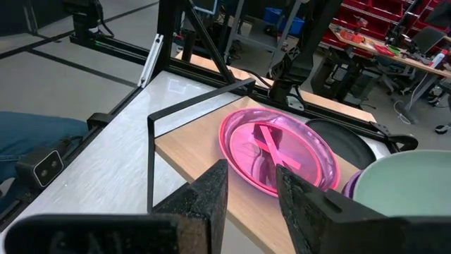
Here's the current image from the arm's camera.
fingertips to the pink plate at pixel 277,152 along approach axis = 16.3 cm
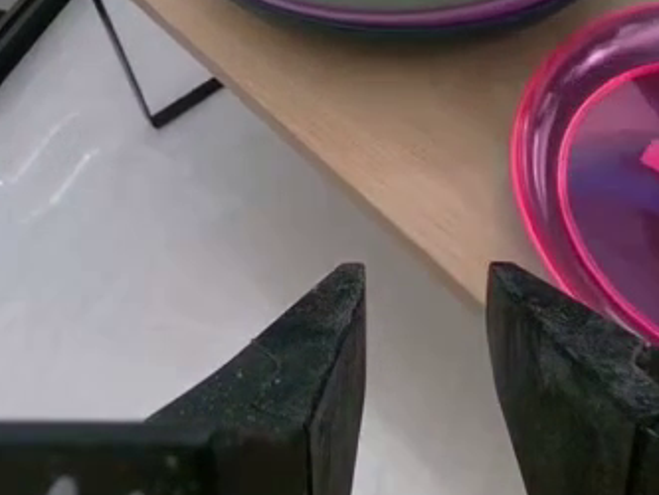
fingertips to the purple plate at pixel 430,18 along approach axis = 12.4 cm
